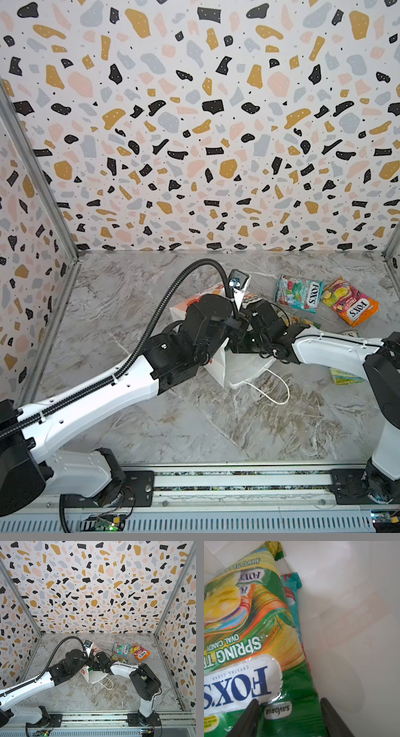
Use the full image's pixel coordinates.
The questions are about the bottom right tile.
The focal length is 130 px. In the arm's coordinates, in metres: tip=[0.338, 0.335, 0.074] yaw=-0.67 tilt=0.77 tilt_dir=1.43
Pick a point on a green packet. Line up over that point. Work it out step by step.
Green packet: pixel (236, 646)
Where the gripper would land: (287, 705)
Offset right in the image ≈ -0.041 m
Offset up in the image ≈ 0.042 m
Image right, in the arm's axes = (cos(yaw), sin(yaw)) = (cos(-0.67), sin(-0.67)) = (0.784, -0.621)
Image up, in the arm's axes = (-sin(yaw), cos(yaw)) = (0.621, 0.784)
Move = offset right * image right + offset up * image up = -0.041 * (0.784, -0.621) + 0.042 * (0.621, 0.784) = (-0.006, 0.058) m
New position = tip + move = (0.338, 0.335) + (-0.006, 0.058) = (0.332, 0.393) m
Length of the move = sqrt((-0.006)^2 + 0.058^2) = 0.058 m
Lined up to begin with (within 0.02 m)? 0.058 >= 0.02, so no
